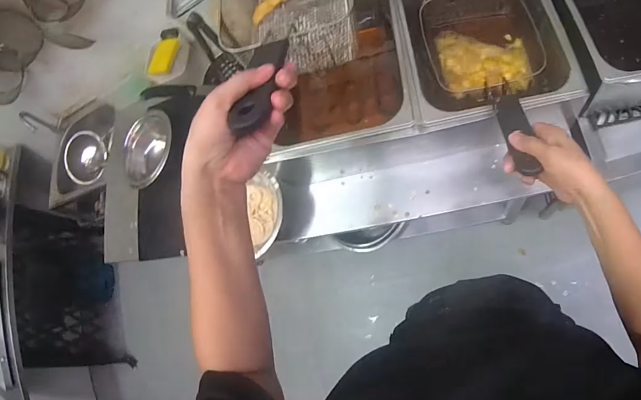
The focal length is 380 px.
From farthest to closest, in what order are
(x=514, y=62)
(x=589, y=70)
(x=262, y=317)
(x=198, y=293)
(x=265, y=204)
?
(x=265, y=204), (x=514, y=62), (x=589, y=70), (x=262, y=317), (x=198, y=293)

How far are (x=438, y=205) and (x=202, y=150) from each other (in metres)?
0.49

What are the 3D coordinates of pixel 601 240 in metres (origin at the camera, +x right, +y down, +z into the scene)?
(0.300, 0.052, 0.331)

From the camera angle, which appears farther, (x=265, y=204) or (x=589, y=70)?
(x=265, y=204)

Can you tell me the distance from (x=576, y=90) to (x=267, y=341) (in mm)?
541

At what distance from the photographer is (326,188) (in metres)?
0.75

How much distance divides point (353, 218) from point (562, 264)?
953mm

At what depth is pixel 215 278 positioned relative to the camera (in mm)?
329

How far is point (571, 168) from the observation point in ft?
1.12

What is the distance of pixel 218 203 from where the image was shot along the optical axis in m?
0.32

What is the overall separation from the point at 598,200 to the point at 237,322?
0.39 metres

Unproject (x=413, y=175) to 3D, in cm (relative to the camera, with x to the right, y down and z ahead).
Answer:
(16.9, -4.5, 67.9)

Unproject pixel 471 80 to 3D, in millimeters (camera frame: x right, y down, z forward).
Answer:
(259, -209, 603)

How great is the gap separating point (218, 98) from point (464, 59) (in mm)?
501

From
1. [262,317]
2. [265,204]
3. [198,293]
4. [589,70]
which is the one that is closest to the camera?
[198,293]

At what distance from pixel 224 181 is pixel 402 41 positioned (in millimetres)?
420

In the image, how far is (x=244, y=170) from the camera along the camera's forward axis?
319 millimetres

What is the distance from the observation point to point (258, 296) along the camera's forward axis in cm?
37.2

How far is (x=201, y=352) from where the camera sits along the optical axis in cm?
35.1

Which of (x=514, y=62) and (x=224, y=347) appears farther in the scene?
(x=514, y=62)

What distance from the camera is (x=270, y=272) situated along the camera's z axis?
167.4 cm

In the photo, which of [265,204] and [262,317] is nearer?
[262,317]

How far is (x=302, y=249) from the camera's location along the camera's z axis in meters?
1.61
